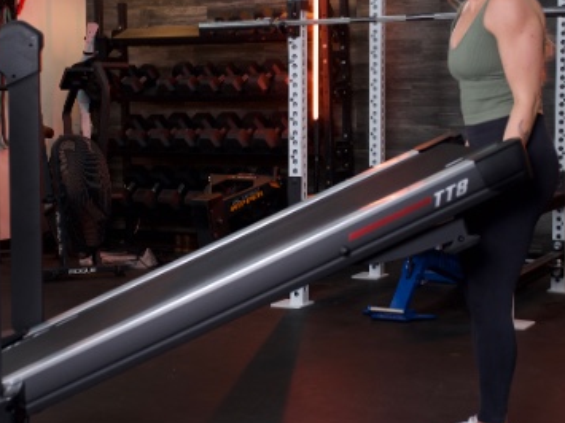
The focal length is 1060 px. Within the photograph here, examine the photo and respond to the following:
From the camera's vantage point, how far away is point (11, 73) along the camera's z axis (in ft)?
9.40

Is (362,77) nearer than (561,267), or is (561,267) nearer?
(561,267)

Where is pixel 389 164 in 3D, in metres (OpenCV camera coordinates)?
(0.33, -0.14, 3.27)

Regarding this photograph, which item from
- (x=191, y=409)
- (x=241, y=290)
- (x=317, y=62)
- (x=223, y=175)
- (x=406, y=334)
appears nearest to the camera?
(x=241, y=290)

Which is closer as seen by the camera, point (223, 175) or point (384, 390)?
point (384, 390)

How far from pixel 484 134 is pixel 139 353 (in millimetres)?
1114

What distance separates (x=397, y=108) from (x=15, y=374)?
195 inches

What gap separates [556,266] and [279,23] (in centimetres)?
224

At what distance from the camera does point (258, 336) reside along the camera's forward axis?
4800 mm

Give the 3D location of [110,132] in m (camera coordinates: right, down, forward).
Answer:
(-1.32, -0.60, 8.07)

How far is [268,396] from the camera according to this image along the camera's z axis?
150 inches

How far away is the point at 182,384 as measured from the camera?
3.99 meters

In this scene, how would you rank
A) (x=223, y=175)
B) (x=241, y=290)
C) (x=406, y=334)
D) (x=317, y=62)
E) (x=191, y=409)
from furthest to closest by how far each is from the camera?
1. (x=223, y=175)
2. (x=317, y=62)
3. (x=406, y=334)
4. (x=191, y=409)
5. (x=241, y=290)

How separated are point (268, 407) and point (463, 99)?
1327 mm

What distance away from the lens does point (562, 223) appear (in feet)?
19.5

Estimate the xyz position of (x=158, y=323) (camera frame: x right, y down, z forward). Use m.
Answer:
(-0.30, 0.27, 2.58)

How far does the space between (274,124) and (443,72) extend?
46.5 inches

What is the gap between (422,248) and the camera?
2.64 metres

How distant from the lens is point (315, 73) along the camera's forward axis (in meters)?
5.72

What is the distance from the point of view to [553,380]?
405 centimetres

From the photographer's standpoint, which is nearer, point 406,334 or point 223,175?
point 406,334

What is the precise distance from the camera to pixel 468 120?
299 centimetres

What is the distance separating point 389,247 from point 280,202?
13.3 feet
